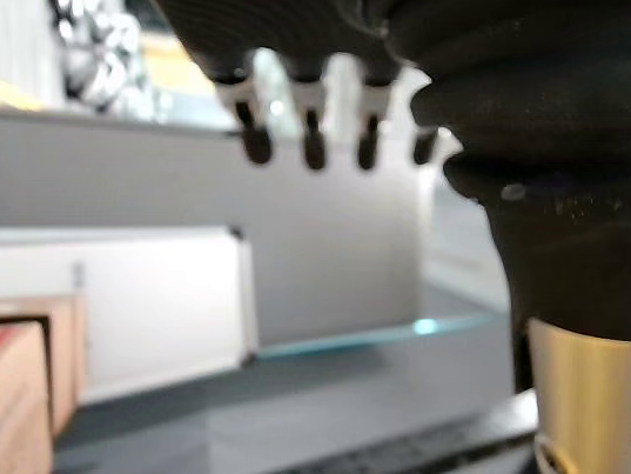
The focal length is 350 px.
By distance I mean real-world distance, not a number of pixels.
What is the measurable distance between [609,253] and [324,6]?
0.237 ft

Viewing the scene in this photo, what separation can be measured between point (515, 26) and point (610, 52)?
0.041 ft

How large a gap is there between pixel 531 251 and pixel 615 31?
3.3 centimetres

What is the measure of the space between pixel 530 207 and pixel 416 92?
0.103 ft

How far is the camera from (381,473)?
1.118 feet

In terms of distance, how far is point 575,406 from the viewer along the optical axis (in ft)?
0.229

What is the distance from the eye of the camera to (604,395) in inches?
2.50

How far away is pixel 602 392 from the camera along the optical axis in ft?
0.208

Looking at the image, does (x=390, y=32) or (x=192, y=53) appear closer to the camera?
(x=390, y=32)

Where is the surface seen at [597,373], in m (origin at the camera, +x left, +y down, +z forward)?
(-0.052, 0.025, 0.063)

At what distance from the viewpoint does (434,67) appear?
0.201 ft

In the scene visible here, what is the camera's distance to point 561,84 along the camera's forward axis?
4.6 centimetres

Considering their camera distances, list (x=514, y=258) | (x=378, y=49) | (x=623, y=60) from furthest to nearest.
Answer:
(x=378, y=49), (x=514, y=258), (x=623, y=60)

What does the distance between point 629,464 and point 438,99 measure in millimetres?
86

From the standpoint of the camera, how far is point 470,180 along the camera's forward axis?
0.067m

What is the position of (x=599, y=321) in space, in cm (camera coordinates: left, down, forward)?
(-5.2, 1.5, 6.2)

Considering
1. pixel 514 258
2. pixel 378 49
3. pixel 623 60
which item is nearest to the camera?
pixel 623 60

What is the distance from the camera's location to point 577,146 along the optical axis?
0.163 ft

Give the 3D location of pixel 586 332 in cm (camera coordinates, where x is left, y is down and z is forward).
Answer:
(-5.1, 1.8, 6.5)

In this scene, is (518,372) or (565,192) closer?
(565,192)

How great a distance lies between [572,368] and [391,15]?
0.073 metres

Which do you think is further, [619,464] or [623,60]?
[619,464]

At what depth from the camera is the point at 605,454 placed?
7.4 cm
